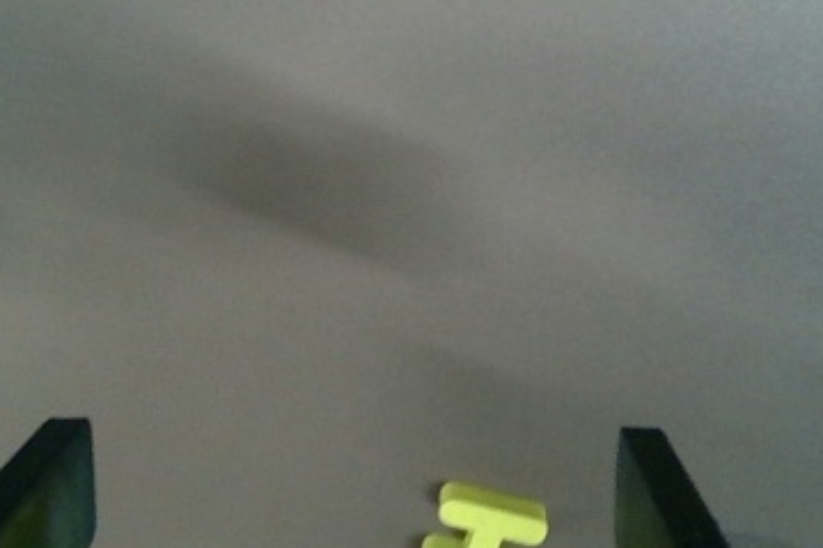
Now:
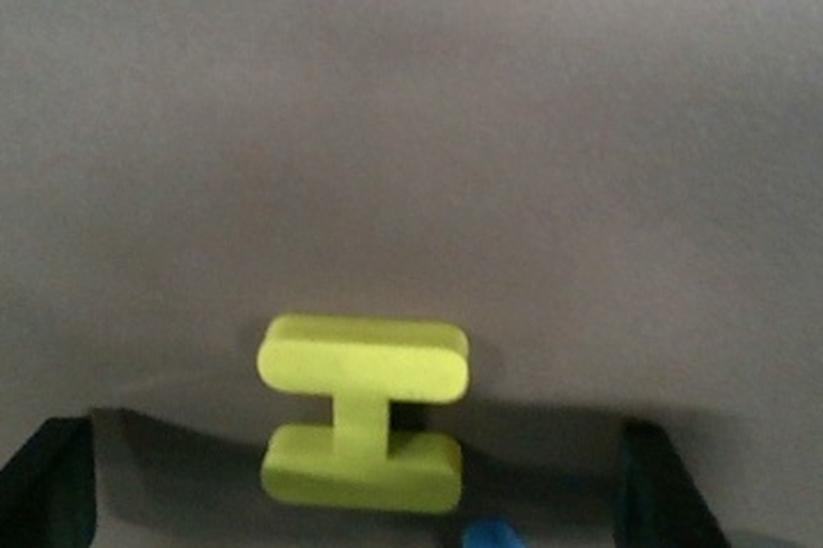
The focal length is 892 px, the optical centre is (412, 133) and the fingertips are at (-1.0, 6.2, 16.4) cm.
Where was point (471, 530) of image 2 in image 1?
out of view
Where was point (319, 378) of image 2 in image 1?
[469, 521]
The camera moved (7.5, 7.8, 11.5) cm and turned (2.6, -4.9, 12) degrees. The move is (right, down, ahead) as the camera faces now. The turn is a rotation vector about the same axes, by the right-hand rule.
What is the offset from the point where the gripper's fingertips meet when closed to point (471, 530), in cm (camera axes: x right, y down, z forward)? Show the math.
Same point in image 1: out of view, so can't triangulate
Depth by eye ≈ 14.6 cm
Right of the camera = (x - centre x) * depth / focal length = (471 - 412) * 14.6 / 892 = 1.0 cm
Down from the camera = (y - centre y) * depth / focal length = (530 - 133) * 14.6 / 892 = 6.5 cm
From the fingertips = (right, down, depth) - fingertips = (1.0, 6.5, 14.6) - (-1.0, 6.2, 16.4) = (2.0, 0.3, -1.8) cm
Is that point where the fingertips would close? yes
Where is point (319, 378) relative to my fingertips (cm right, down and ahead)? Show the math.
Same point in image 1: (469, 521)
Lens distortion: small
With the camera's turn undone = (469, 521) rotated by (-2.6, 4.9, -12) degrees = (635, 546)
Shift in x = 635 - 319 = 316 px
Pixels from centre = 635 - 412 = 223 px
Depth = (focal length * move right - pixels from centre * move ahead) / shift = (892 * 7.5 - 223 * 11.5) / 316 = (6690 - 2564.5) / 316 = 4125.5 / 316 = 13.1 cm
Right of the camera = (x - centre x) * depth / focal length = (319 - 412) * 13.1 / 892 = -1.4 cm
Down from the camera = (y - centre y) * depth / focal length = (378 - 133) * 13.1 / 892 = 3.6 cm
From the fingertips = (right, down, depth) - fingertips = (-1.4, 3.6, 13.1) - (-1.0, 6.2, 16.4) = (-0.4, -2.6, -3.3) cm
Is that point where the fingertips would close? no
